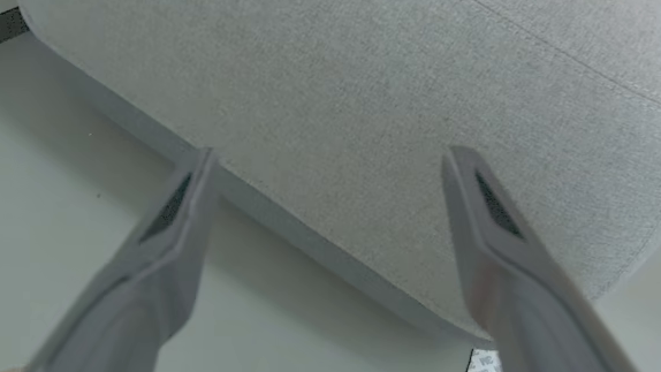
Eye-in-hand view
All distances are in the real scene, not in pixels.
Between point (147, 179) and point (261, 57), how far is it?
218 mm.
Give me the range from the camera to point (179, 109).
419 mm.
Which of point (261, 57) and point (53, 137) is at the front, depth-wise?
Point (261, 57).
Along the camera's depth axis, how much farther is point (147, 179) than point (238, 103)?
132 mm.
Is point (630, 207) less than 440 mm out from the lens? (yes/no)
Yes.
